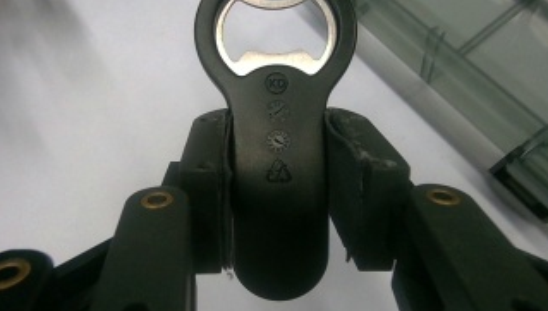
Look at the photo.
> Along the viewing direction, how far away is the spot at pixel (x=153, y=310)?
0.047 meters
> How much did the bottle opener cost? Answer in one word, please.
Unknown
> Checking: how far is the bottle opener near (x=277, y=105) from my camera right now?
0.088 meters
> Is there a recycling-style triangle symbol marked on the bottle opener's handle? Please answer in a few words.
Yes, there is one.
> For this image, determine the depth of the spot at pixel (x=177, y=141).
0.201 meters
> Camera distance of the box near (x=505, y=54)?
0.168 meters
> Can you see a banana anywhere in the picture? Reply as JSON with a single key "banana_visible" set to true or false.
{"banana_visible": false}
